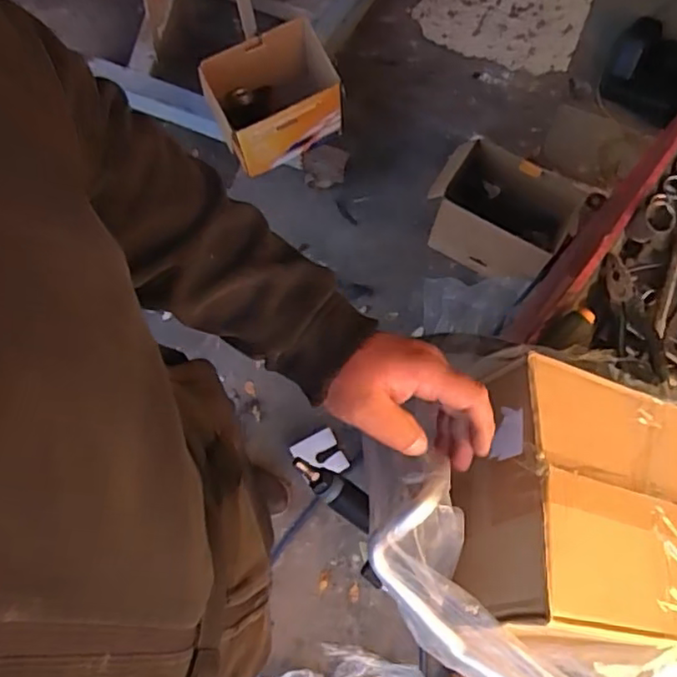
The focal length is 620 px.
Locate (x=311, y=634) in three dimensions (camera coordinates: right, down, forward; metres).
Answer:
(-0.059, 0.657, 1.379)

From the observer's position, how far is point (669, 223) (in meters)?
0.759

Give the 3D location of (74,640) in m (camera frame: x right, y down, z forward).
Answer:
(-0.112, 0.128, 0.264)

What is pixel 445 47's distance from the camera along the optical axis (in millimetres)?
1746

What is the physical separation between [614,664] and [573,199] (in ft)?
3.920

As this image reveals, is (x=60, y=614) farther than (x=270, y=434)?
No

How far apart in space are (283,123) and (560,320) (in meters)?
0.843

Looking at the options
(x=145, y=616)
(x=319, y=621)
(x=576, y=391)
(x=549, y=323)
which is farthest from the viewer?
(x=319, y=621)

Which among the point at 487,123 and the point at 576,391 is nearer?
the point at 576,391

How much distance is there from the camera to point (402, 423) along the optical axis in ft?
1.527

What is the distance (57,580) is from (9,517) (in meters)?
0.040

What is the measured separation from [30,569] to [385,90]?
1.662 m

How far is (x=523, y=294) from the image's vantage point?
1.535 meters

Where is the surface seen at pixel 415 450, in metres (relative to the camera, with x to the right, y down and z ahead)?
(0.059, 0.086, 0.476)

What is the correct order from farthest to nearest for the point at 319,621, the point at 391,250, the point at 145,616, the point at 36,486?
the point at 391,250 > the point at 319,621 > the point at 145,616 > the point at 36,486

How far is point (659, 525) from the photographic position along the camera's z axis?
0.503 metres

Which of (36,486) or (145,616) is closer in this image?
(36,486)

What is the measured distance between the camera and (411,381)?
46.1cm

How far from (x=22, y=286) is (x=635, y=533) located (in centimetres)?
46.7

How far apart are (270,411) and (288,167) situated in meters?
0.617

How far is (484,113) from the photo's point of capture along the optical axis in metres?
1.714

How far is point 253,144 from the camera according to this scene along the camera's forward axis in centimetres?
135.3

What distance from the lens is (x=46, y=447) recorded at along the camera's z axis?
0.792 ft
